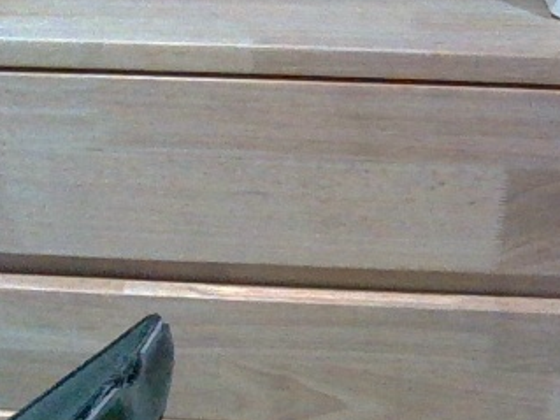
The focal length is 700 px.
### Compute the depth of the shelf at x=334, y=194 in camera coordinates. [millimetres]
roughly 439 mm

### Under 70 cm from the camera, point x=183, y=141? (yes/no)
yes

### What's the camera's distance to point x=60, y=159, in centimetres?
roughly 46.1 cm

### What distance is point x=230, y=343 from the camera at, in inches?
roughly 20.7 in

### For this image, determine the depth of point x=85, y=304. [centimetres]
roughly 52.7 cm

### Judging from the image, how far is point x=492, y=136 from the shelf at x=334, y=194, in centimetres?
roughly 10.4 cm

